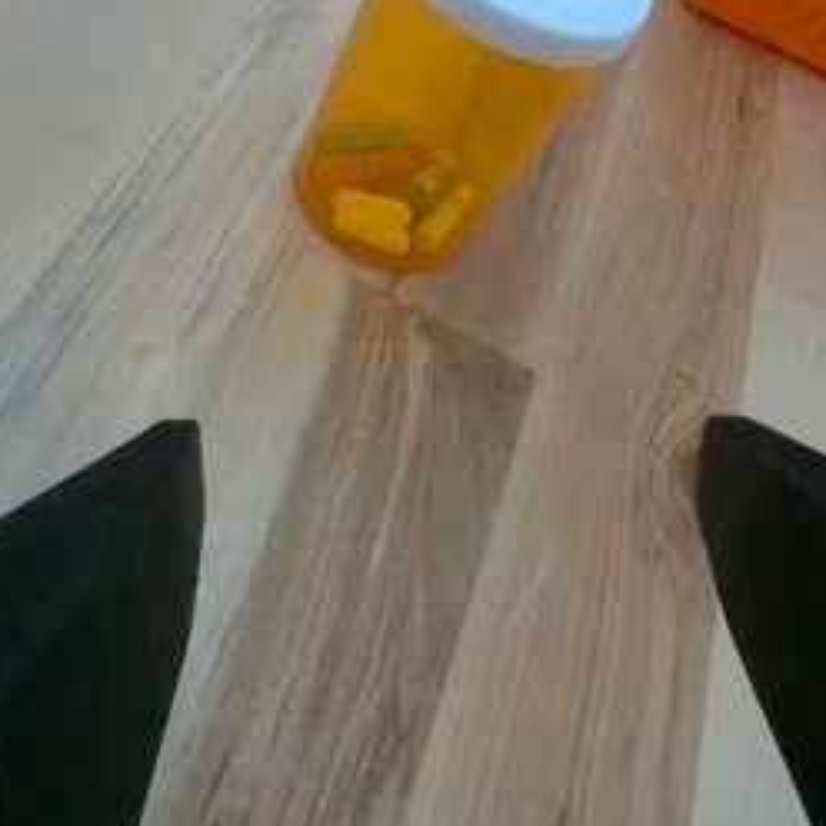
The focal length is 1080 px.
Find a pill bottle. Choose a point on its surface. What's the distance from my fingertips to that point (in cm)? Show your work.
Where the fingertips would meet: at (464, 470), depth ≈ 11.0 cm
Pill bottle: at (507, 1), depth ≈ 16.1 cm
Forward = object depth − fingertip depth = 16.1 − 11.0 = 5.1 cm
Right of the fingertips ≈ 1.1 cm
Down from the fingertips ≈ -6.1 cm
Distance = √(forward² + right² + down²) = √(5.1² + 1.1² + (-6.1)²) = 8.0 cm
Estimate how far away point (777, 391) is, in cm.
23.1
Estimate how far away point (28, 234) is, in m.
0.188
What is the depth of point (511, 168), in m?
0.193
